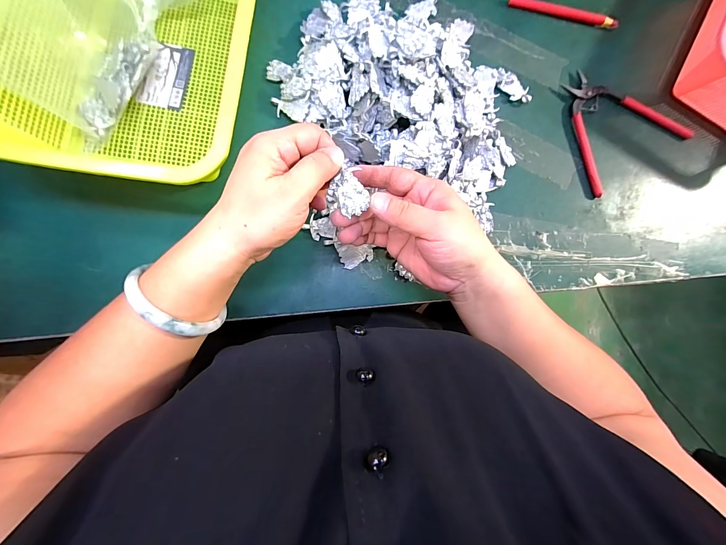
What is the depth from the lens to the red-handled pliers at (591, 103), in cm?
37.7
